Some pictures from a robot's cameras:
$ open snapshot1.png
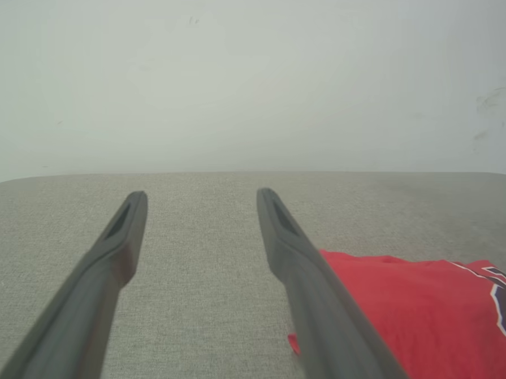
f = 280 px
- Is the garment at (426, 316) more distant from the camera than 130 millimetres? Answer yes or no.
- yes
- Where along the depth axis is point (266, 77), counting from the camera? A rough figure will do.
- 608 millimetres
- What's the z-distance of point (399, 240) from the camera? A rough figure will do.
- 365 millimetres
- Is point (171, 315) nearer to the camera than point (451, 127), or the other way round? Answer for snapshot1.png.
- point (171, 315)
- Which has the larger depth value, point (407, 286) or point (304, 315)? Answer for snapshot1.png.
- point (407, 286)
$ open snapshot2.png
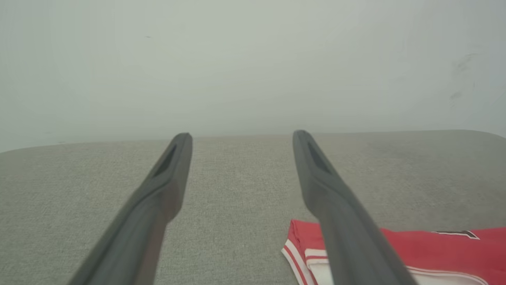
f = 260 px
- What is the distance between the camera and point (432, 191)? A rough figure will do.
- 366 millimetres
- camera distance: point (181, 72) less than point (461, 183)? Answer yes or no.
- no
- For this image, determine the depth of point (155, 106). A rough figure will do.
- 622 millimetres
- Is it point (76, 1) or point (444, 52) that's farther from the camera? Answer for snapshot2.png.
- point (444, 52)
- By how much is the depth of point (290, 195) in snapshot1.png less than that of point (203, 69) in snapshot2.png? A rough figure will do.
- 148 millimetres
